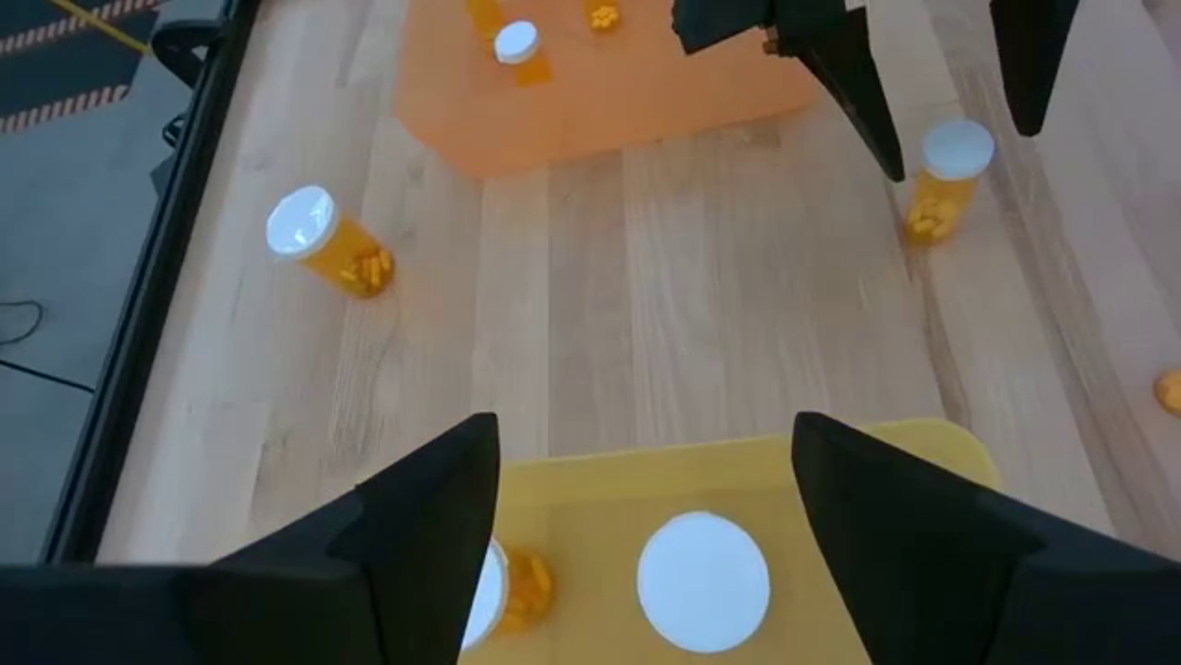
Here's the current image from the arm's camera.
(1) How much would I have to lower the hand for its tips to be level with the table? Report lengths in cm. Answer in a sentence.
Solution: I'd estimate 18.0 cm.
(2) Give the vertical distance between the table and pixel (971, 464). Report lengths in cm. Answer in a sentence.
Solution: It's 6.5 cm up.
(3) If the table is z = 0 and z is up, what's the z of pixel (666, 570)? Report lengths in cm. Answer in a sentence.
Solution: Its height is 6.8 cm.
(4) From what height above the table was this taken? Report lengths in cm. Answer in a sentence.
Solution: It's 28.7 cm up.
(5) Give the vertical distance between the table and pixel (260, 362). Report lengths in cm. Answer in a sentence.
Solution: It's 0.0 cm up.
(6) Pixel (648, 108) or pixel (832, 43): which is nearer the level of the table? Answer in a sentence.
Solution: It's pixel (648, 108).
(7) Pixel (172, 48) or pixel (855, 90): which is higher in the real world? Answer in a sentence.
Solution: Pixel (855, 90) is higher.
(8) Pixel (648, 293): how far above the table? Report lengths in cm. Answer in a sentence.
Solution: It's 0.0 cm up.
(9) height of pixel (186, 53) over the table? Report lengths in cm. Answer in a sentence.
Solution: It's 1.9 cm up.
